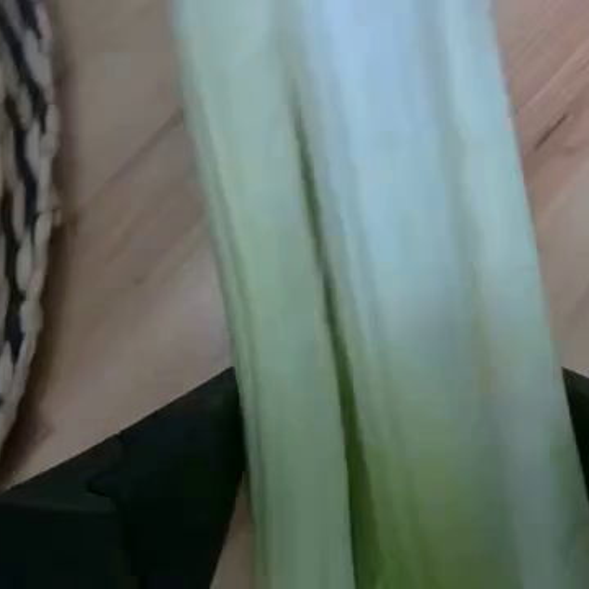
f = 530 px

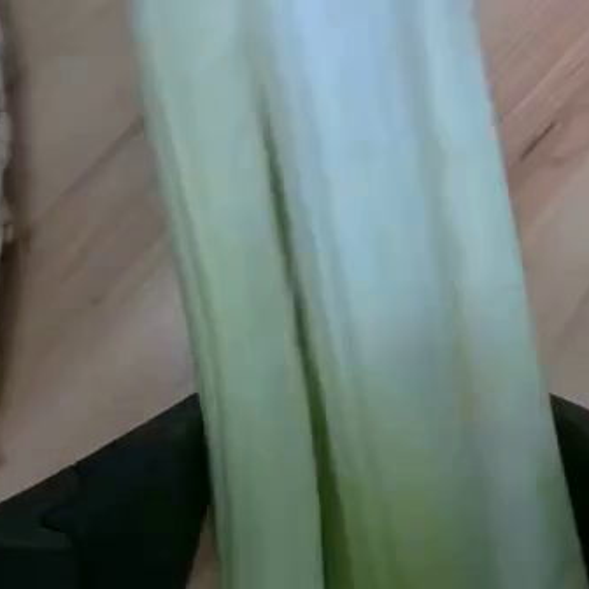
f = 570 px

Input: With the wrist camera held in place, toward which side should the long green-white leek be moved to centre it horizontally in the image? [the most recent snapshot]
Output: Left.
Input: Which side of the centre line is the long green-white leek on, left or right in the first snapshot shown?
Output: Right.
